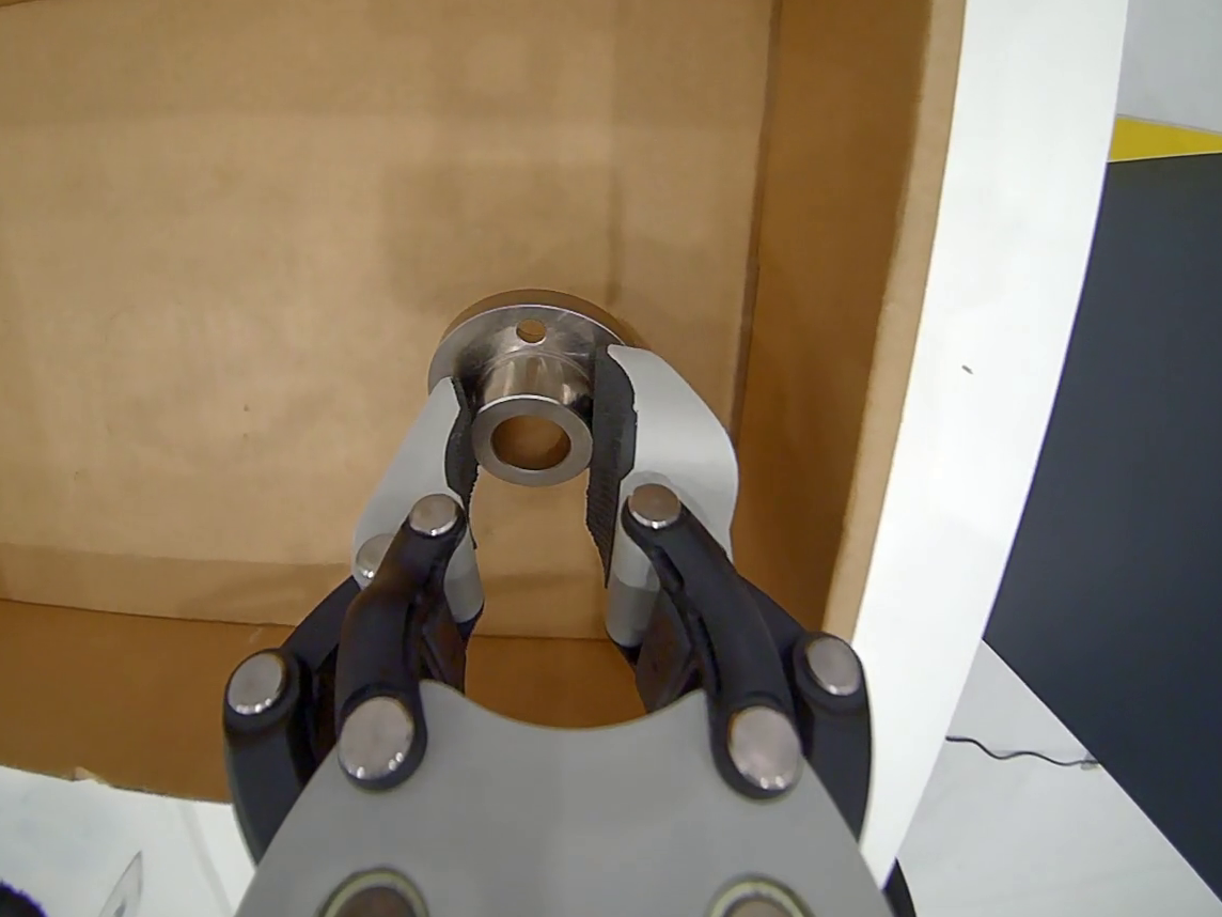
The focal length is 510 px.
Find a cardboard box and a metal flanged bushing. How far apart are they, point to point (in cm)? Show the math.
Cardboard box: at (248, 114), depth ≈ 13.6 cm
Metal flanged bushing: at (523, 353), depth ≈ 12.4 cm
Offset in the image plane ≈ 10.1 cm
Depth offset = 13.6 − 12.4 = 1.2 cm
Total distance = √(offset in the image plane² + depth offset²) = √(10.1² + 1.2²) = 10.2 cm
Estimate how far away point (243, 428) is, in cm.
16.1
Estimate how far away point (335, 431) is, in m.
0.161
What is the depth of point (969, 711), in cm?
113.4
